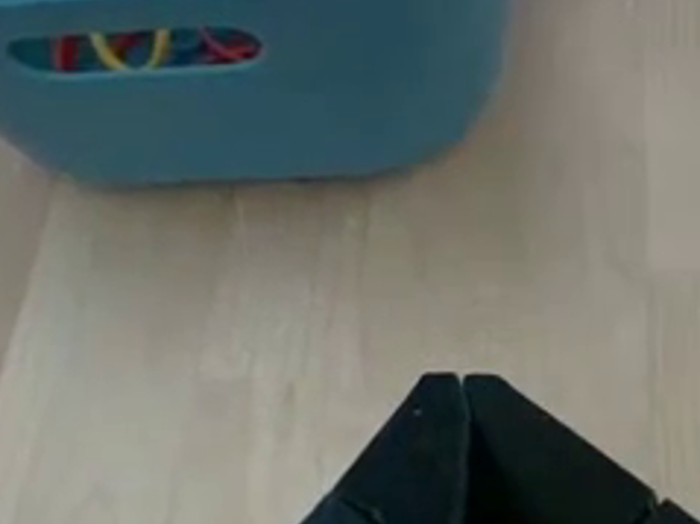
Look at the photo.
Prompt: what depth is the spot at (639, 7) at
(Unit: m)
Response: It's roughly 0.229 metres from the lens.

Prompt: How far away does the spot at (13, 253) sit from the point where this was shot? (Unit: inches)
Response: Approximately 9.0 inches.

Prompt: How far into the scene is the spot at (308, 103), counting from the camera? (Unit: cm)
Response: That's 18.3 centimetres.

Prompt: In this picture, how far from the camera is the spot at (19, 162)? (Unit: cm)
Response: I'd estimate 24.2 centimetres.

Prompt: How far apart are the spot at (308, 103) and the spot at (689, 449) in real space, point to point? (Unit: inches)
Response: The distance is about 3.9 inches.

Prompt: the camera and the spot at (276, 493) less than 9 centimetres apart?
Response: no

